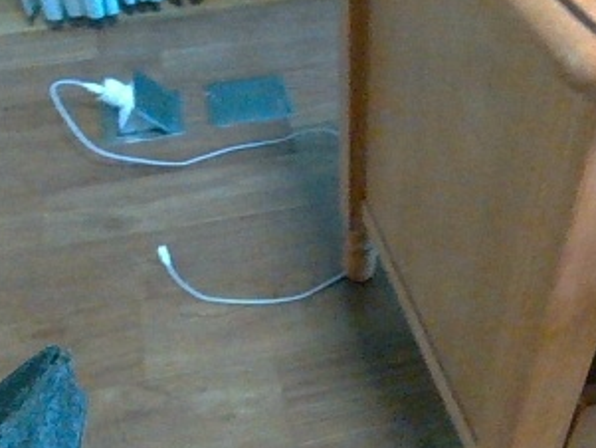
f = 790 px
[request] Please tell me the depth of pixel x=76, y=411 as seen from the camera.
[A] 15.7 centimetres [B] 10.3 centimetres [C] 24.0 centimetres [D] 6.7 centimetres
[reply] B
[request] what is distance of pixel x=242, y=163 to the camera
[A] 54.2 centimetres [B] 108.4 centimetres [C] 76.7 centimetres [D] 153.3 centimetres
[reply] B
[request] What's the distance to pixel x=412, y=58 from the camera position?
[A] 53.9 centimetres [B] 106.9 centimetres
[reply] A
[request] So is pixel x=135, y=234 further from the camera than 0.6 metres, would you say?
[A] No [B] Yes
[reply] B
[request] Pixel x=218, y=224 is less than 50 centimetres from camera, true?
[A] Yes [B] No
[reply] B
